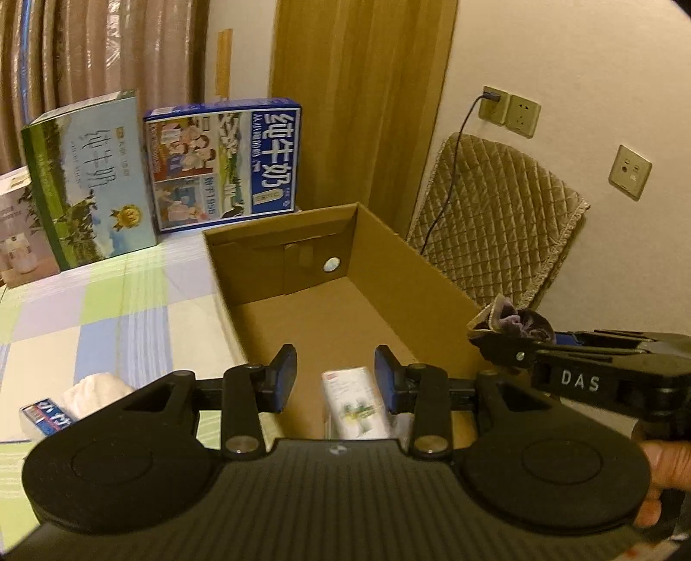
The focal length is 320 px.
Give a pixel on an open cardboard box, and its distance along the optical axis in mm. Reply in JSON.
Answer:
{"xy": [431, 297], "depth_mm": 350}

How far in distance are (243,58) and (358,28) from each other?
11.78 inches

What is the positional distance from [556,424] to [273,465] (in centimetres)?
6.4

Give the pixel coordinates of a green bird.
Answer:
(356,410)

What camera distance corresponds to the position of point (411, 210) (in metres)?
1.03

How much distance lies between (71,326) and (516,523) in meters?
0.53

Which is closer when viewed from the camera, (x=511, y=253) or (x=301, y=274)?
(x=301, y=274)

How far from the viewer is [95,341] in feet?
1.13

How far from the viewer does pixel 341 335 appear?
0.42 meters

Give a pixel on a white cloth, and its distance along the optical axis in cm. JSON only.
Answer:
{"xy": [95, 388], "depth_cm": 24.7}

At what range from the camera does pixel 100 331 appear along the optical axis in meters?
0.36

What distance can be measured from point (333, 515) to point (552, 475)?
41 millimetres

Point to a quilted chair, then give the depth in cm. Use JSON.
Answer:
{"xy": [496, 224], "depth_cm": 70.4}

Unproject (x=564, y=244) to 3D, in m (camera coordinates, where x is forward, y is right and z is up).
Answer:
(0.557, 0.480, 0.062)

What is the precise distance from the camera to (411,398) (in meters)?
0.10

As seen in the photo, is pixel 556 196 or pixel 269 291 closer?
pixel 269 291

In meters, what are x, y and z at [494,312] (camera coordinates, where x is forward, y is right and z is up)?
(0.198, 0.106, -0.026)

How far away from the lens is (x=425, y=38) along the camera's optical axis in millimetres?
650

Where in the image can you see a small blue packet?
[44, 416]

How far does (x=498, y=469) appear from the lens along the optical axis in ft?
0.16

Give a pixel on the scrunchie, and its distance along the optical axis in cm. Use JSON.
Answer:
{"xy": [518, 321], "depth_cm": 18.9}

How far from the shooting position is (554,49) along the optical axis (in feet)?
1.53

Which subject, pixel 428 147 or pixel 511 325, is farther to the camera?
pixel 428 147
